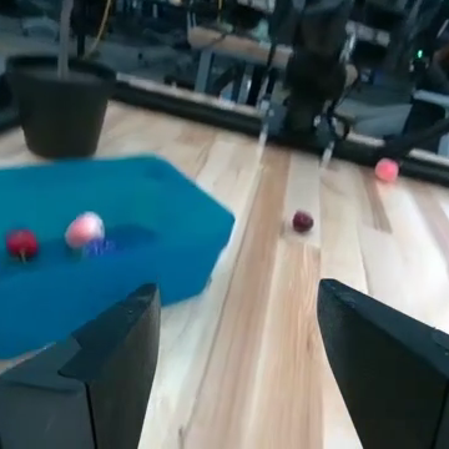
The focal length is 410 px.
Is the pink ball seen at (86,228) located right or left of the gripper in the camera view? Left
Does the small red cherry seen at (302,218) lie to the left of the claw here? No
